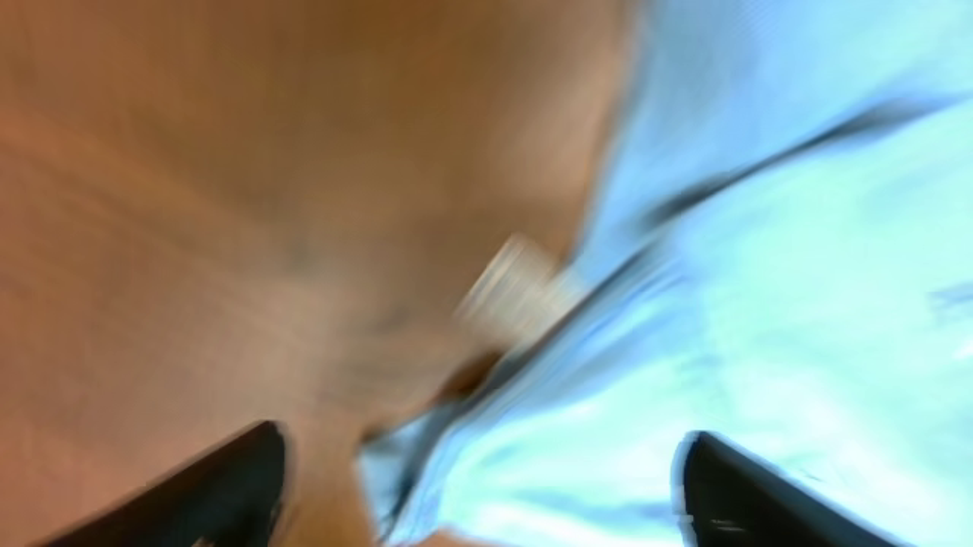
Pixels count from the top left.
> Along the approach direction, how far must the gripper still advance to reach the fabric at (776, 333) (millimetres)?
About 78 mm.
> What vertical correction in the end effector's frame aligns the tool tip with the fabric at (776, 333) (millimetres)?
Down: 24 mm.
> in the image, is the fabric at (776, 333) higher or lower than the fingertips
Higher.
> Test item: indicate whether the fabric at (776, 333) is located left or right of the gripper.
Right.
